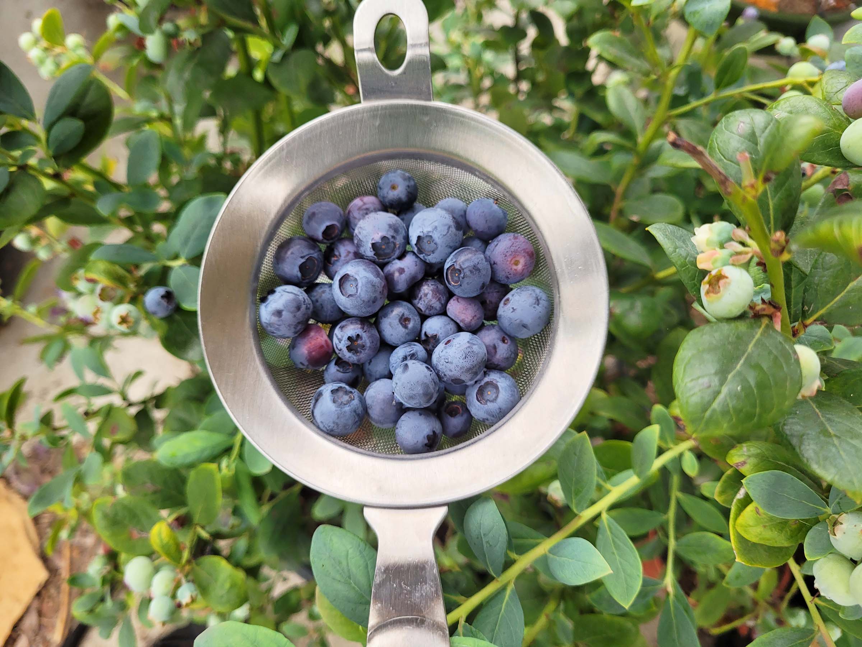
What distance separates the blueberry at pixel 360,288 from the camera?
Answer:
166 mm
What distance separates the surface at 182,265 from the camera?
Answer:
163 mm
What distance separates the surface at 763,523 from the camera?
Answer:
113 mm
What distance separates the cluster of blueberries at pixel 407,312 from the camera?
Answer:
177 mm
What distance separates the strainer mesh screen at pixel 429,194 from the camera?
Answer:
200 mm
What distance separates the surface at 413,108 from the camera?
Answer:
169 mm
